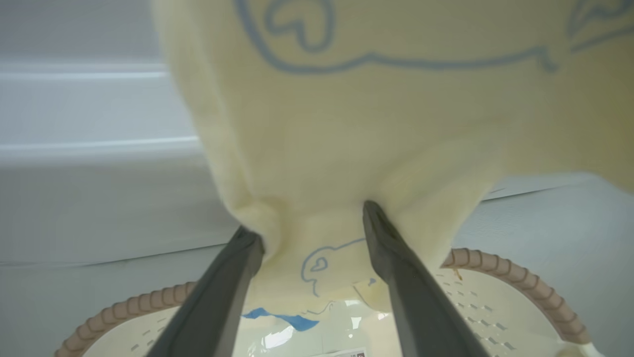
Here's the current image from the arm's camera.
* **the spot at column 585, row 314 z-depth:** 268mm
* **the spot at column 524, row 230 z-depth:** 301mm
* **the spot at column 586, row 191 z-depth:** 316mm
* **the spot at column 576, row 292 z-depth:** 278mm
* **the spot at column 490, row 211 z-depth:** 307mm
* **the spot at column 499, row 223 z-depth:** 303mm
